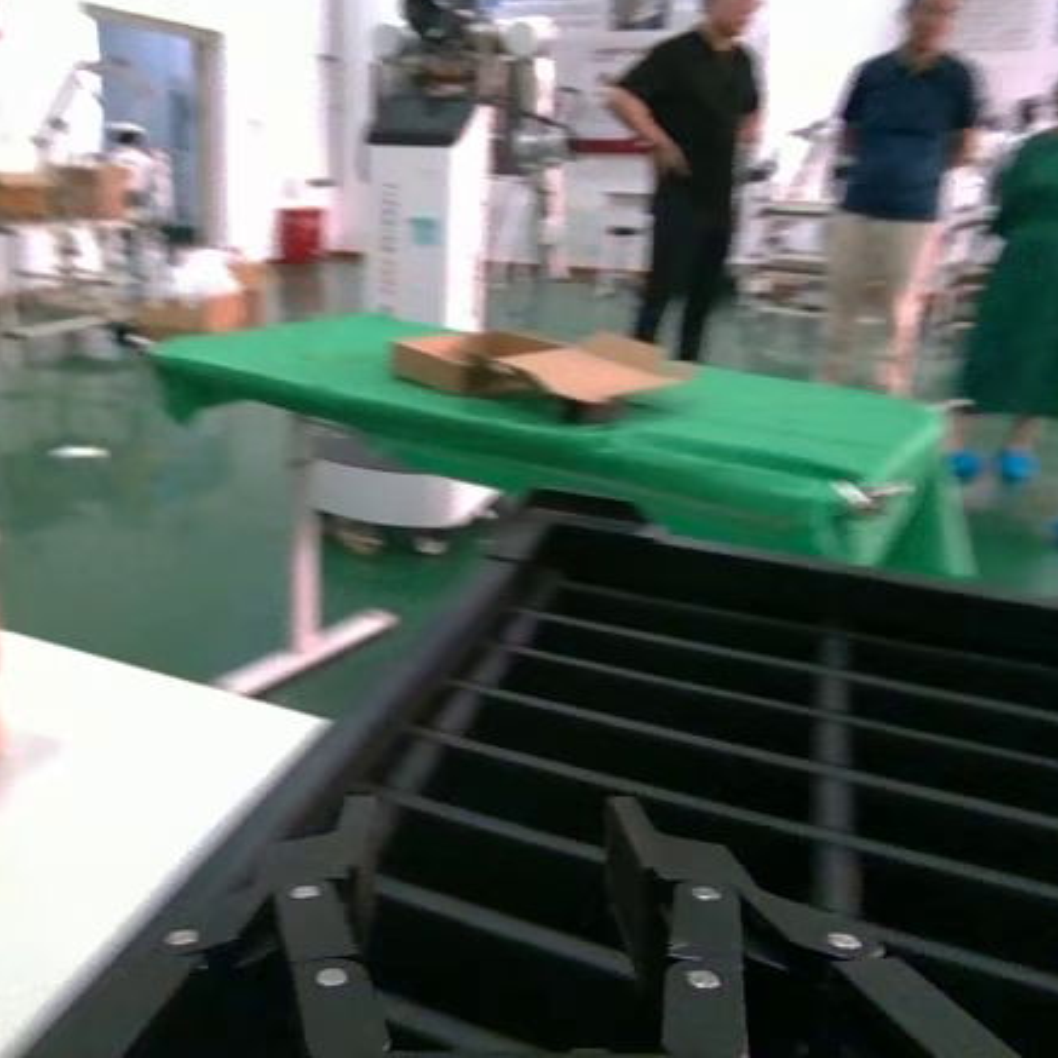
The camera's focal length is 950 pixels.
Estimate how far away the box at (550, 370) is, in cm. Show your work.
Physical span ≈ 44.7 cm
Opposite edges: (392, 367), (690, 374)
Span in the image = √((690 - 392)² + (374 - 367)²) = 298 px
Depth = focal length × physical span / span in the image = 950 × 44.7 / 298 = 142.5 cm
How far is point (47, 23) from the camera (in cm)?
554.4
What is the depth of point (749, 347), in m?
5.523
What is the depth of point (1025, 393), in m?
2.995
